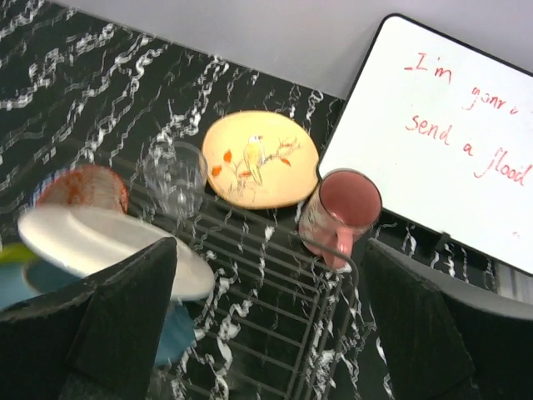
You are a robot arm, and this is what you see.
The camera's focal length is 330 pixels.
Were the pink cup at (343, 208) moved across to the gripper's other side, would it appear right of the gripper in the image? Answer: no
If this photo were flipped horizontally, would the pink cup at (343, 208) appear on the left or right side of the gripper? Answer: left
